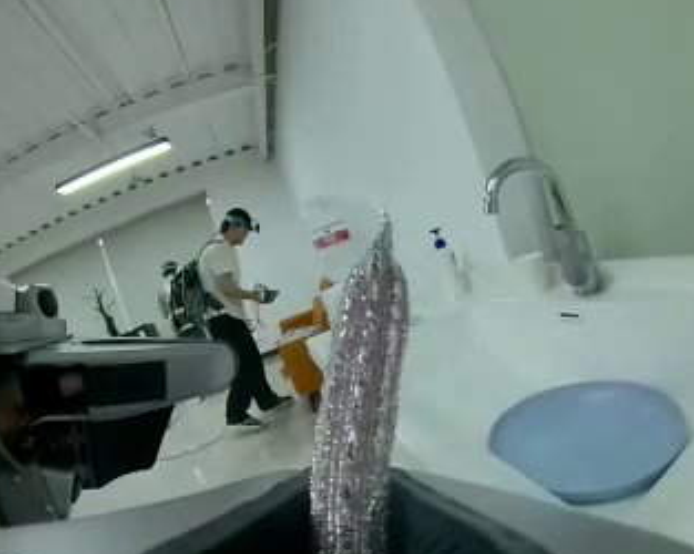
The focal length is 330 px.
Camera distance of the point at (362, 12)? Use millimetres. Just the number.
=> 1013
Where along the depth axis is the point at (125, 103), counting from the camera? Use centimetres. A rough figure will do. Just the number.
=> 241
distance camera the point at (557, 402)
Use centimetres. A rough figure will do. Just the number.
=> 45
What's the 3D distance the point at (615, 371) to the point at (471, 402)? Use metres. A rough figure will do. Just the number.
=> 0.27
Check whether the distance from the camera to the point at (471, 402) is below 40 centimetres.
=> nope
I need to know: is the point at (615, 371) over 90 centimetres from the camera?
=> nope
